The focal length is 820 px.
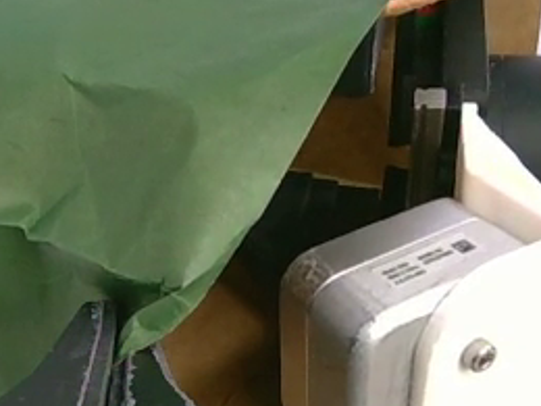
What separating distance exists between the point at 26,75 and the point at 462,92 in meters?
0.09

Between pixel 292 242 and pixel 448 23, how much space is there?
0.234 ft

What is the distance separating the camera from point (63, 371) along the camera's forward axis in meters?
0.10

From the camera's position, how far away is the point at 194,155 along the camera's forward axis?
0.434 feet

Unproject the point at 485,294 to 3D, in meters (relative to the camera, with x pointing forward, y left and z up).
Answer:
(0.141, -0.035, -0.015)

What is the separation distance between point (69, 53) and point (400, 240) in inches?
2.76

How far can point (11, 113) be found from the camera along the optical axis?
0.15m

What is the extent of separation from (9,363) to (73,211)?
4.0 cm

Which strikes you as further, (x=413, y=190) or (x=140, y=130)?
(x=413, y=190)

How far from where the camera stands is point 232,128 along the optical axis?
0.440 ft

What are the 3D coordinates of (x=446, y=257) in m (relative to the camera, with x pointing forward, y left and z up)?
(0.146, -0.030, -0.009)

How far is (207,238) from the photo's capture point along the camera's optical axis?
0.423ft

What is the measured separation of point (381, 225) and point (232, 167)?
0.04 m

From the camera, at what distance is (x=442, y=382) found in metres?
0.14

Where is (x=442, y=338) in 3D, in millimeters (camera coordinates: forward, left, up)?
(138, -27, -22)

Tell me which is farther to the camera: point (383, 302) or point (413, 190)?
point (413, 190)

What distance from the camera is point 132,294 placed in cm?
13.0

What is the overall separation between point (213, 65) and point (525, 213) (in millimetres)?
60

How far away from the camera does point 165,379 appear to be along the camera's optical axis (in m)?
0.11

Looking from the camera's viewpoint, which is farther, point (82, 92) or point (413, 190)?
point (413, 190)

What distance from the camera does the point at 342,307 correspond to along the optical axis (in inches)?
5.60
